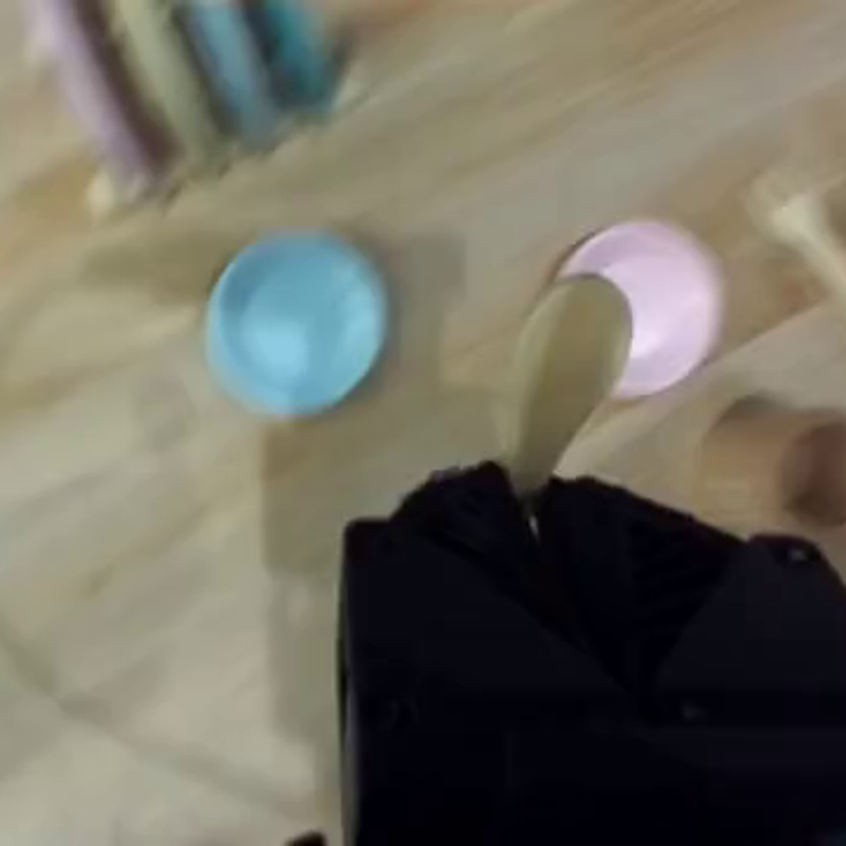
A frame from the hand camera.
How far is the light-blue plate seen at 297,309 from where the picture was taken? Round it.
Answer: The camera sees the light-blue plate seen at 297,309 at a depth of 39 centimeters.
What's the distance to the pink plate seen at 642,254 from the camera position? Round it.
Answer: From the lens, the pink plate seen at 642,254 is about 40 centimeters away.
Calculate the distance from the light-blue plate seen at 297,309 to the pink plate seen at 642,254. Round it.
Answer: The distance of the light-blue plate seen at 297,309 from the pink plate seen at 642,254 is about 16 centimeters.
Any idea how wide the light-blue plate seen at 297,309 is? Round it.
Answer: A grasp on the light-blue plate seen at 297,309 requires a jaw opening of about 8 centimeters.
